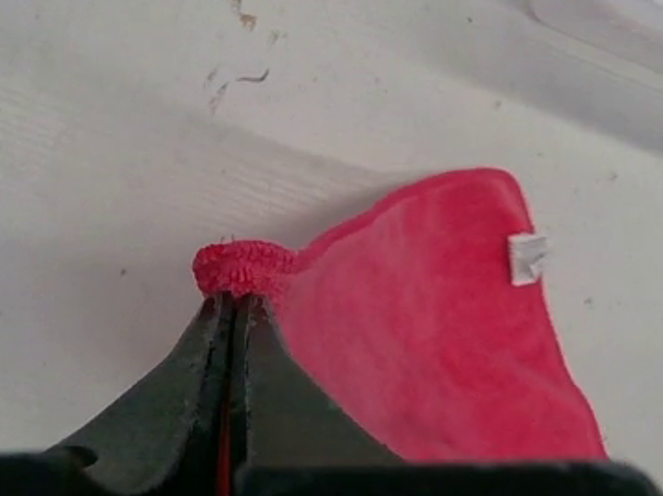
Which is more close to camera, the surface at (502, 58) or the surface at (69, 111)?
=> The surface at (69, 111).
Find the distance between the surface at (69, 111) and the surface at (171, 367). Say it as you would aloud.
=> Twenty-five centimetres.
What is the distance between the camera and the surface at (328, 213)? Say it as you would aloud.
=> Thirty-five centimetres.
Depth of the surface at (171, 367) from the viewer? Say it as you would aloud.
=> Ten centimetres.
Quick one: depth of the surface at (515, 367)? Say it as you would aloud.
=> Thirty-six centimetres.
please estimate depth for the surface at (71, 17)
Say it as you would aloud.
=> Thirty-two centimetres.
The surface at (208, 143) is how far from the camera? Say it as you would aloud.
=> Thirty-three centimetres.
